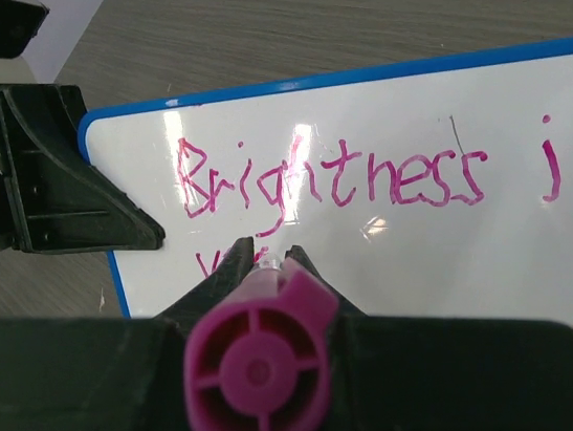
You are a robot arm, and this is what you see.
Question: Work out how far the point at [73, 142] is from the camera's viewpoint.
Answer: 25 centimetres

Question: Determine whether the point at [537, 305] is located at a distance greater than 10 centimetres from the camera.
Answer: Yes

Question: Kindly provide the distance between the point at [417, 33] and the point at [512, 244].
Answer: 24 centimetres

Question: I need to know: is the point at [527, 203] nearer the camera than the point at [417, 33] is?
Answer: Yes

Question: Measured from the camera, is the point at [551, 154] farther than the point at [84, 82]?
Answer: No

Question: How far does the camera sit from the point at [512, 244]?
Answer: 18 centimetres

